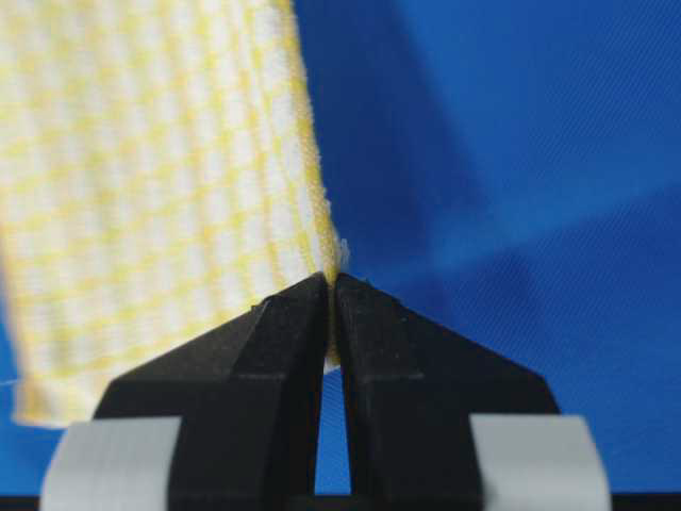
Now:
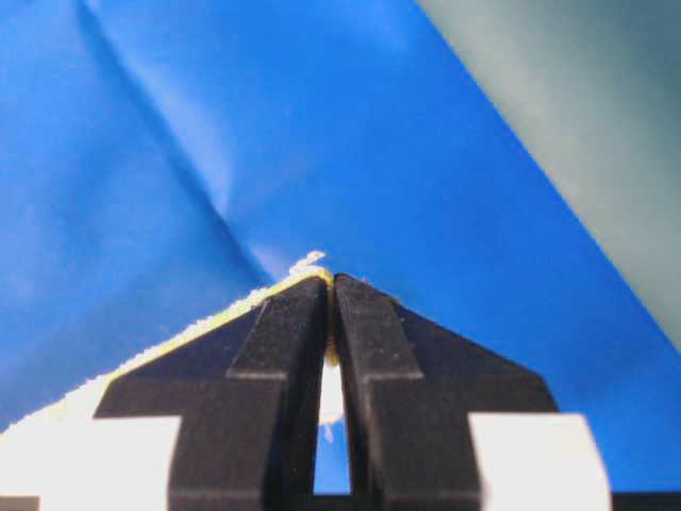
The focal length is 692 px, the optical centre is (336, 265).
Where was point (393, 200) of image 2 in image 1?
out of view
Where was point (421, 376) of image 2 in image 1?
on the gripper
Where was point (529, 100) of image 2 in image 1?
out of view
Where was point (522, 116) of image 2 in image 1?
out of view
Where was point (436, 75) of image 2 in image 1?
out of view
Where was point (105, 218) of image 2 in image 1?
out of view
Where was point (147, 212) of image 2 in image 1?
out of view
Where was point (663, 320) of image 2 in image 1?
out of view
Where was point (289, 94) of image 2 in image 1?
out of view
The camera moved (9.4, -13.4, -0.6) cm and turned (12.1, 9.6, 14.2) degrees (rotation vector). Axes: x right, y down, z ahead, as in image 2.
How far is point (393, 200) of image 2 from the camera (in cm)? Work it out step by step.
In image 1: out of view, so can't triangulate
Estimated depth ≈ 29.3 cm
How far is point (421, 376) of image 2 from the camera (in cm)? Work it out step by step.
In image 1: it moves with the camera, so can't triangulate
Estimated depth ≈ 8.8 cm
